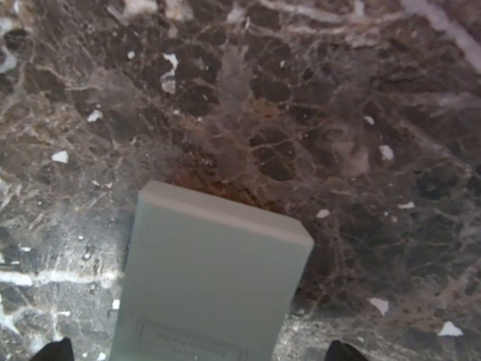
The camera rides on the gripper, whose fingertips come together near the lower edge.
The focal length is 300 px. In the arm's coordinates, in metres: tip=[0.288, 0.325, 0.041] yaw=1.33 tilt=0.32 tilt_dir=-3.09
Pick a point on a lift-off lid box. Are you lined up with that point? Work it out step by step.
Lift-off lid box: at (208, 287)
Where the gripper would land: (198, 354)
Offset right in the image ≈ 0.003 m
Offset up in the image ≈ 0.022 m
Image right, in the arm's axes = (cos(yaw), sin(yaw)) = (cos(1.33), sin(1.33)) = (0.238, 0.971)
Image up, in the arm's axes = (-sin(yaw), cos(yaw)) = (-0.971, 0.238)
Move = offset right × image right + offset up × image up = 0.003 × (0.238, 0.971) + 0.022 × (-0.971, 0.238) = (-0.021, 0.008) m
Target = tip + move = (0.288, 0.325) + (-0.021, 0.008) = (0.267, 0.333) m
Distance to move = √((-0.021)² + 0.008²) = 0.022 m
Lined up (within 0.02 m)? 0.022 ≥ 0.02, so no
